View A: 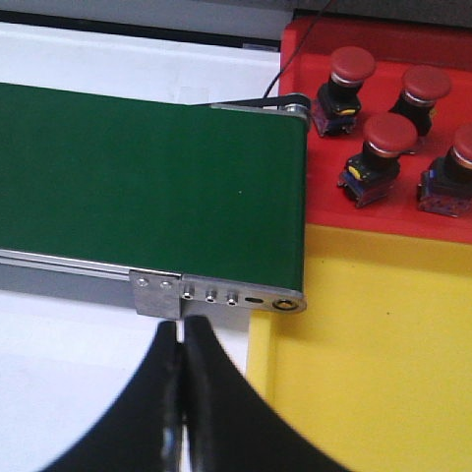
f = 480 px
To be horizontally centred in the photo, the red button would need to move left.
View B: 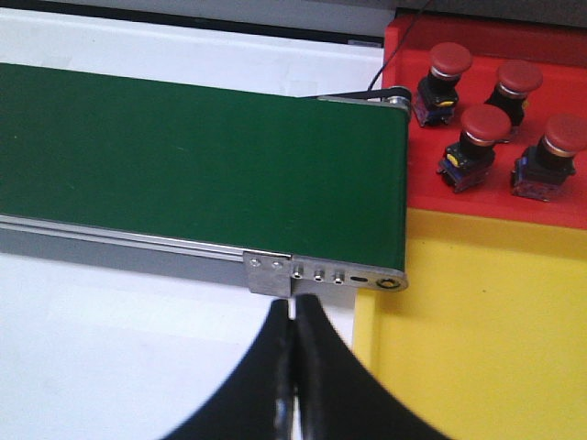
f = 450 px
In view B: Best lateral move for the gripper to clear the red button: left.
